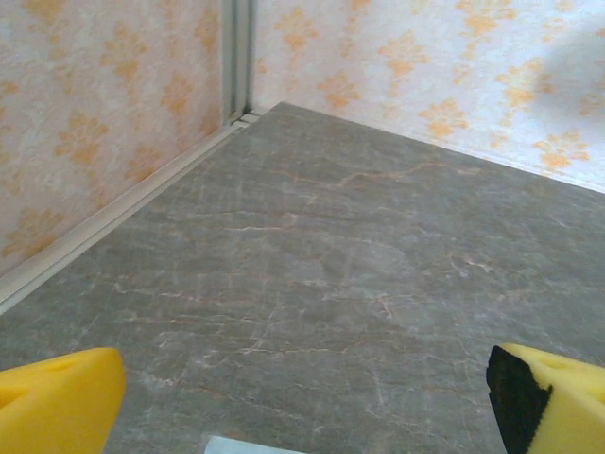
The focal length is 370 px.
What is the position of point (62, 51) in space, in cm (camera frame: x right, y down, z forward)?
(-18.8, -14.1, 29.5)

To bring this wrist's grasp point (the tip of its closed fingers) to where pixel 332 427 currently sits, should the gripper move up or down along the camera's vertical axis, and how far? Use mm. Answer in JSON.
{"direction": "down", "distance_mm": 77}

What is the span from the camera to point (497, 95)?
43.7 cm

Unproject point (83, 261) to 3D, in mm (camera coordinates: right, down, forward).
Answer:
(-162, 25, 279)

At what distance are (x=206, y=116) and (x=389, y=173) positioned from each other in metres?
0.265

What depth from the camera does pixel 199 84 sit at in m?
0.474

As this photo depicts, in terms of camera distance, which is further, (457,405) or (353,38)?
(353,38)

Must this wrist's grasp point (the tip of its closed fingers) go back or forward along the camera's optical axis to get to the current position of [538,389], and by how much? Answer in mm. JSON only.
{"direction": "back", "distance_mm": 20}

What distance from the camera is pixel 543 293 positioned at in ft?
1.007

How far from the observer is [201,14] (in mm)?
434

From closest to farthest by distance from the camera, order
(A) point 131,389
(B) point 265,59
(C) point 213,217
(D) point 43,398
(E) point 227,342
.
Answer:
(D) point 43,398 < (A) point 131,389 < (E) point 227,342 < (C) point 213,217 < (B) point 265,59

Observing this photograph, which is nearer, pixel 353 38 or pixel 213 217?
pixel 213 217

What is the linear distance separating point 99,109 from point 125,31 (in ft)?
0.248

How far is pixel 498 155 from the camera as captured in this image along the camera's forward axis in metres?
0.475

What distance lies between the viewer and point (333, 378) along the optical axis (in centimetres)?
22.9

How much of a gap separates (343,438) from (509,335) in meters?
0.150

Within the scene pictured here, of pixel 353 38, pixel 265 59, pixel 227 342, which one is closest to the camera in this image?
pixel 227 342

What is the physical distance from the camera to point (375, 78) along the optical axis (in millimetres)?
482

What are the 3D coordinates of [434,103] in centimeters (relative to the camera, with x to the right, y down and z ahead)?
(17.4, -15.8, 47.1)

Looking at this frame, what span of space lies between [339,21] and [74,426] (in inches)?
19.56

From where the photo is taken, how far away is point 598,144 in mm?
425

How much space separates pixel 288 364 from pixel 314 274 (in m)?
0.080

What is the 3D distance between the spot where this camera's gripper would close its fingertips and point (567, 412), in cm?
5.5

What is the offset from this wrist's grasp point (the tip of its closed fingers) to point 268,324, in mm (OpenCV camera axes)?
(-21, 32, 161)

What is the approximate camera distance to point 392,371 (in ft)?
0.778

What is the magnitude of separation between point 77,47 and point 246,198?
0.188 meters

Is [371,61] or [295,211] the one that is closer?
[295,211]
